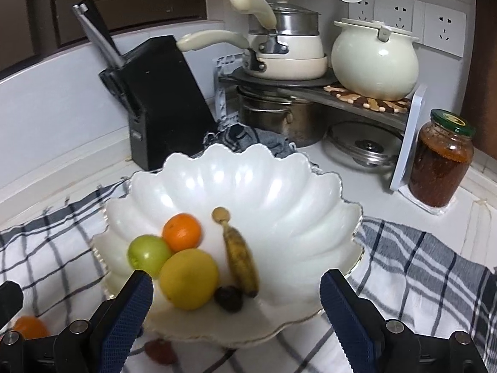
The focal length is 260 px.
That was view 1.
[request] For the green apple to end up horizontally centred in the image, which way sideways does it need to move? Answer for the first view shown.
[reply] Right.
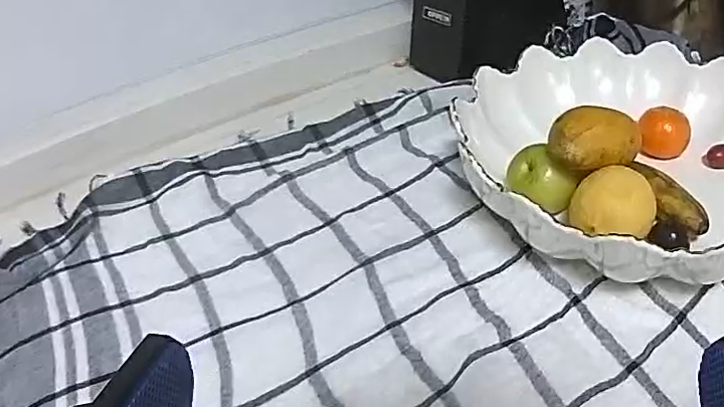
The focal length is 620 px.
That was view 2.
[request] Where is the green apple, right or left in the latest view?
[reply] Right.
